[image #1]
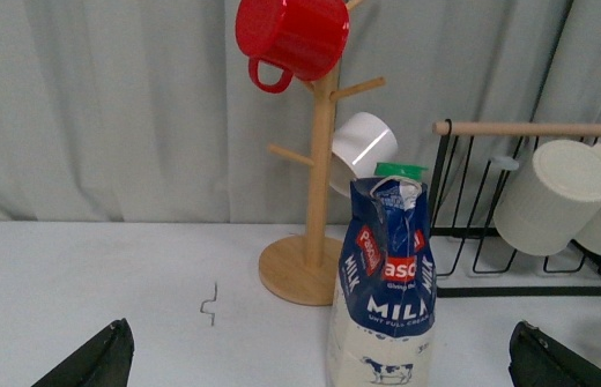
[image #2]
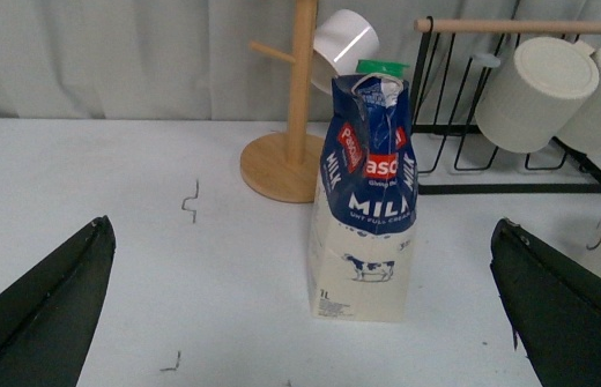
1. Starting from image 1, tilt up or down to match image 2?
down
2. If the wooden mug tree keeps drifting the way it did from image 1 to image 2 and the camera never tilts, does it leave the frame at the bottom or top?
top
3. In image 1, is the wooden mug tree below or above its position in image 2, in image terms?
below
